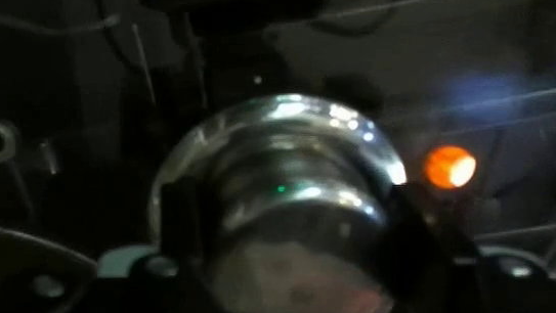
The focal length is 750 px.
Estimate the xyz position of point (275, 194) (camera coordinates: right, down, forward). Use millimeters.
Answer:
(-1, 8, 158)

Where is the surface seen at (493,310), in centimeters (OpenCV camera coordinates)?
(3.1, 2.3, 11.7)

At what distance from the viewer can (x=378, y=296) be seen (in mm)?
167

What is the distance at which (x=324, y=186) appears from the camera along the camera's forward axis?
0.161m

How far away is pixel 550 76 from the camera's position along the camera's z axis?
216 mm

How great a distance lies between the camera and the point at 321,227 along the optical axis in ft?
0.521

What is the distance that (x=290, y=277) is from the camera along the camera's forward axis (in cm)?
16.2

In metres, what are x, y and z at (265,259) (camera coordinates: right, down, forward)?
(-0.003, 0.022, 0.159)

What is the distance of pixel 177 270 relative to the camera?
4.87 inches

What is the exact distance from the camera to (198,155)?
0.178 meters

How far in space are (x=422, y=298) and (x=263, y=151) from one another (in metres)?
0.047

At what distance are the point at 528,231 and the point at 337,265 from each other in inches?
3.52

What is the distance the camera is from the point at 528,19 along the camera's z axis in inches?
8.27

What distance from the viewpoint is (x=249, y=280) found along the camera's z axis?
0.160m
